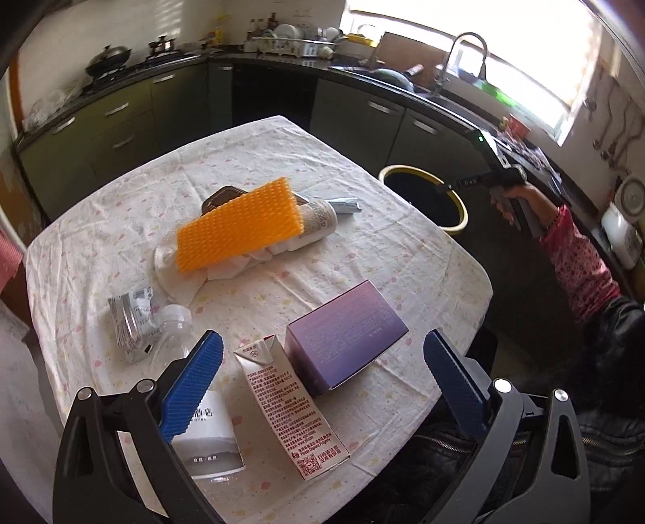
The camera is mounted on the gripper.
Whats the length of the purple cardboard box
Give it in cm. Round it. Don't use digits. Nine centimetres
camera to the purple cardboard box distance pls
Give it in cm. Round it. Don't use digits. Sixteen centimetres
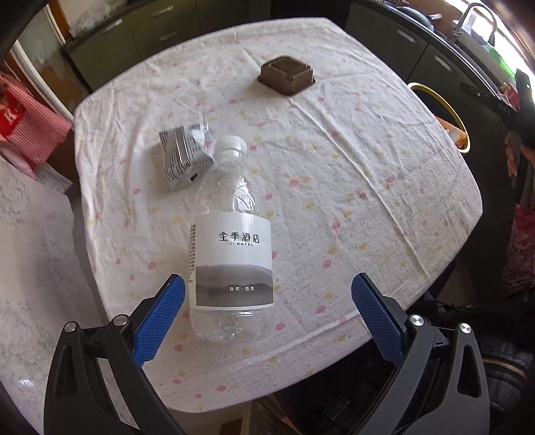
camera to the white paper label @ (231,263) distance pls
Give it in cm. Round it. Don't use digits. Thirteen centimetres
